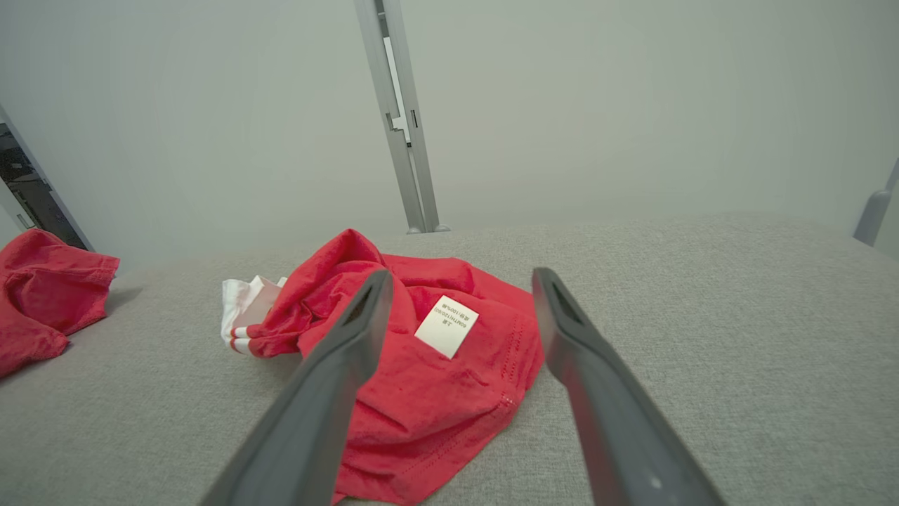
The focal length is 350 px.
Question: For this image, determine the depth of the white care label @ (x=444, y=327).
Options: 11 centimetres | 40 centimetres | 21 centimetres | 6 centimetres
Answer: 21 centimetres

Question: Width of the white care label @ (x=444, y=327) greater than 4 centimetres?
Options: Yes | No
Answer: No

